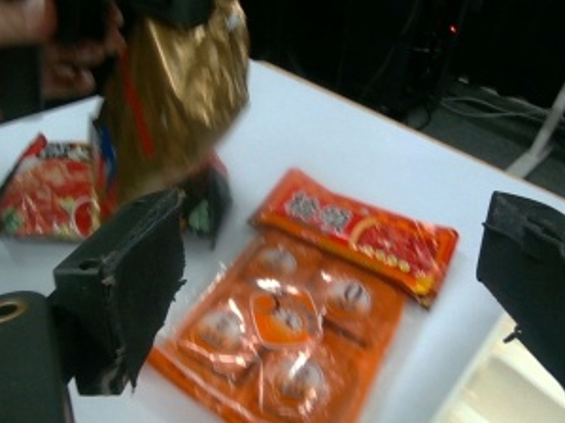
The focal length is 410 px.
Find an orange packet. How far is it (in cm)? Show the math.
Pixel: (403, 248)
Opposite edges: (274, 188), (446, 271)
Span in pixels = sqrt((446 - 274)^2 + (271 - 188)^2) = 191 px
Physical span ≈ 18.4 cm
Distance from the camera = focal length * physical span / span in pixels = 410 * 18.4 / 191 = 39.5 cm
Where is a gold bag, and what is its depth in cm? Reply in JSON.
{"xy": [174, 95], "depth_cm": 20.4}
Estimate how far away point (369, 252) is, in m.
0.38
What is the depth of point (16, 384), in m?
0.05
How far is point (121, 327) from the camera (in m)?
0.07
